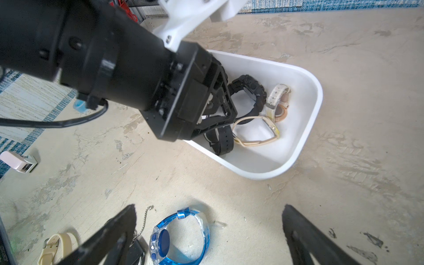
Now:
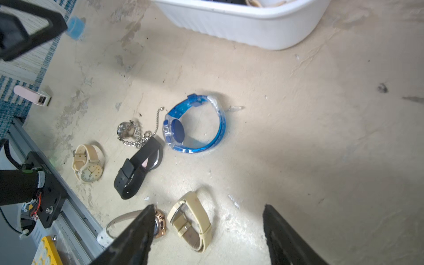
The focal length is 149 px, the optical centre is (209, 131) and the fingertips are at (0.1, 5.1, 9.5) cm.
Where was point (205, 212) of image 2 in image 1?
out of view
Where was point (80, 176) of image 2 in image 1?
out of view
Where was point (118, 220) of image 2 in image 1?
out of view
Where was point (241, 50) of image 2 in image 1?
[226, 168]
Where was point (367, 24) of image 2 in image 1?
[316, 173]
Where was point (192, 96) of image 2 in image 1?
[181, 211]
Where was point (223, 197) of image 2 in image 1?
out of view
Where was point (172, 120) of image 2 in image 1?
[160, 232]
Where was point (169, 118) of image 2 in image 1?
[158, 232]
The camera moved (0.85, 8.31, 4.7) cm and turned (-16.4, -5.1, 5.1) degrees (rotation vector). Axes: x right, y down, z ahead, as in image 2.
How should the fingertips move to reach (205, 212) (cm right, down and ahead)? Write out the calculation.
Same point in image 1: out of view, so can't triangulate
Estimated depth ≈ 16.6 cm
Right of the camera ≈ -0.4 cm
Down from the camera ≈ 8.4 cm
From the fingertips = (right, down, depth) - fingertips = (-0.4, 8.4, 16.6) - (0.1, 5.1, 9.5) = (-0.5, 3.3, 7.1) cm
If I closed now, would that point be between the fingertips? no
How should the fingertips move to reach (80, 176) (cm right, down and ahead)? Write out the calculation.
Same point in image 1: out of view, so can't triangulate
Estimated depth ≈ 23.8 cm
Right of the camera ≈ -20.6 cm
Down from the camera ≈ 6.7 cm
From the fingertips = (right, down, depth) - fingertips = (-20.6, 6.7, 23.8) - (0.1, 5.1, 9.5) = (-20.7, 1.6, 14.3) cm
If I closed now, would that point be between the fingertips? no
